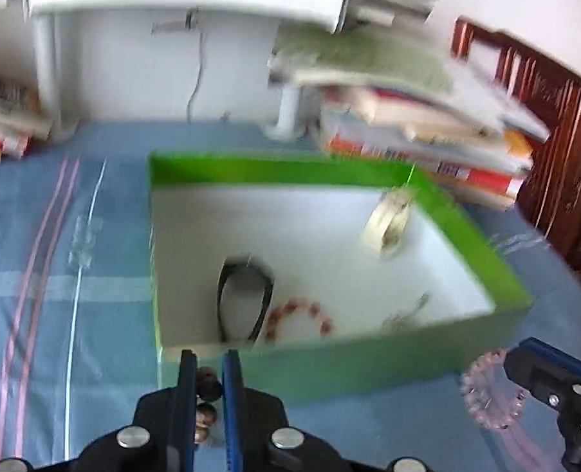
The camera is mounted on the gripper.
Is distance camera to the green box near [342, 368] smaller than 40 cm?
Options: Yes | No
Yes
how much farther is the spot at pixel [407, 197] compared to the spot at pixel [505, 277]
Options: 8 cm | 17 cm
8 cm
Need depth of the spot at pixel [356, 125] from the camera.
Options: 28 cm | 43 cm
43 cm
